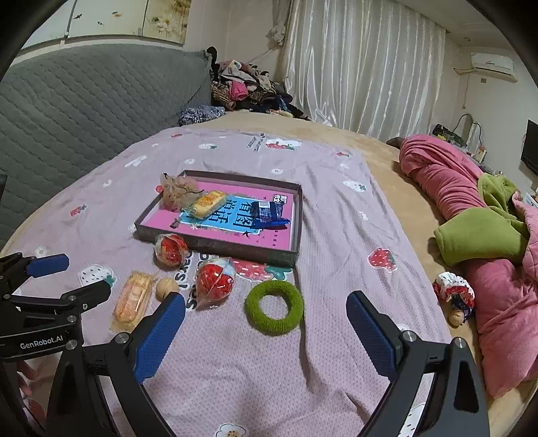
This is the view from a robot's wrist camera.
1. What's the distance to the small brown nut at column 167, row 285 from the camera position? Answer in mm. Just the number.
250
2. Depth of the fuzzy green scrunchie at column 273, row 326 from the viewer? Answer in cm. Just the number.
22.4
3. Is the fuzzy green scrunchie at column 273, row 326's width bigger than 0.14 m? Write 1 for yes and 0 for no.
0
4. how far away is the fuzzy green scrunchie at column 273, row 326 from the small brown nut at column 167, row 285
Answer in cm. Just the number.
14.9
